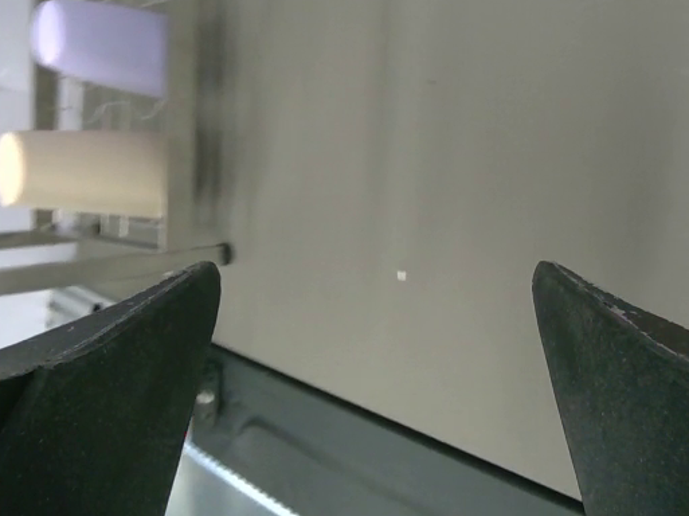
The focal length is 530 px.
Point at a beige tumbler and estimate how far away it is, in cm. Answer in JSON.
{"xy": [87, 171], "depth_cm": 43.3}
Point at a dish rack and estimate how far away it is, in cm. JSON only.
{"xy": [117, 241], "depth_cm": 66.6}
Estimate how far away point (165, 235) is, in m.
0.47
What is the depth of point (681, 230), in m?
0.30
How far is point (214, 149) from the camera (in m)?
0.55
